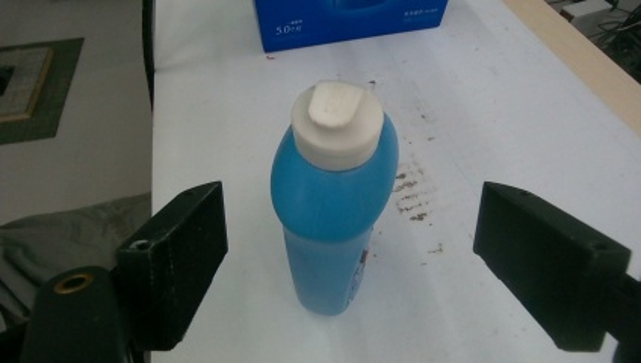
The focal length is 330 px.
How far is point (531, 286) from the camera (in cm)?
7.9
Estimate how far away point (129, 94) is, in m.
1.302
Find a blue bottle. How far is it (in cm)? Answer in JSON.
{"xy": [334, 167], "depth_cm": 11.6}
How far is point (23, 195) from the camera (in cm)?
106.2
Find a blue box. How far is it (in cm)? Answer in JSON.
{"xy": [300, 23], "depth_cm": 39.7}
